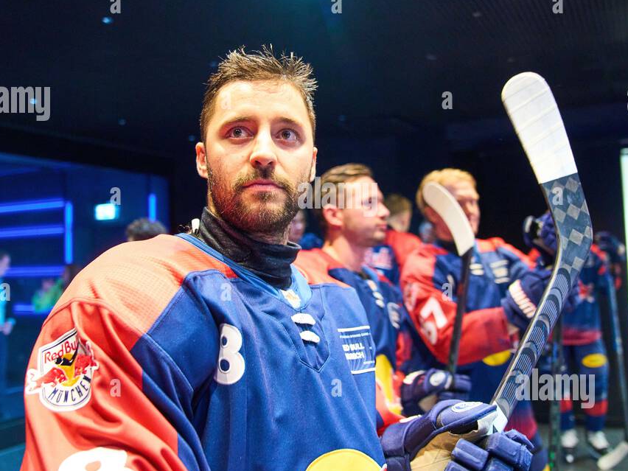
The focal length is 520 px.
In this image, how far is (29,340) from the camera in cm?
351

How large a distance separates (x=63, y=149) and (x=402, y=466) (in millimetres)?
1723

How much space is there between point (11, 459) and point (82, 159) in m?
2.65

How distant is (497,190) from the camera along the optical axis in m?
3.10

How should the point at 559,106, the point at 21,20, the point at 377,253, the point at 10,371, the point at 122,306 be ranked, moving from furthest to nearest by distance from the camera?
the point at 10,371 → the point at 377,253 → the point at 559,106 → the point at 21,20 → the point at 122,306

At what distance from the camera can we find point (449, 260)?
2052mm

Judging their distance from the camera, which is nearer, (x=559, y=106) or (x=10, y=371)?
(x=559, y=106)

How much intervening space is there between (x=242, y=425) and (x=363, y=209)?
114 centimetres

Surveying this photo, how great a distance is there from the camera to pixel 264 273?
0.87 meters

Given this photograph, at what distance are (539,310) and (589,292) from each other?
308 centimetres

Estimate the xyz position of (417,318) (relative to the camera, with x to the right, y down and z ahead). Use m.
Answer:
(0.41, 0.33, 2.01)

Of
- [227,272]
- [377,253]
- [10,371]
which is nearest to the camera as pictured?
[227,272]

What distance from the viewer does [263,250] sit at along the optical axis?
86 cm

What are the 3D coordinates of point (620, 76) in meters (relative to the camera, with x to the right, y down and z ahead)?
(1.28, -0.66, 2.08)

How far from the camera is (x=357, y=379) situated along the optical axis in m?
0.94

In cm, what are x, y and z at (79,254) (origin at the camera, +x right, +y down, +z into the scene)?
(-110, 9, 249)

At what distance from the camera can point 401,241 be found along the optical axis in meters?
2.91

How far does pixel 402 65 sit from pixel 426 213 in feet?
1.95

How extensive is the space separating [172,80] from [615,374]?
14.5 feet

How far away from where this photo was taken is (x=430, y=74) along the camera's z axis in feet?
6.69

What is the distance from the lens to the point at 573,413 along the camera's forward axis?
4345mm

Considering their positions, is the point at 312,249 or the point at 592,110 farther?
the point at 592,110
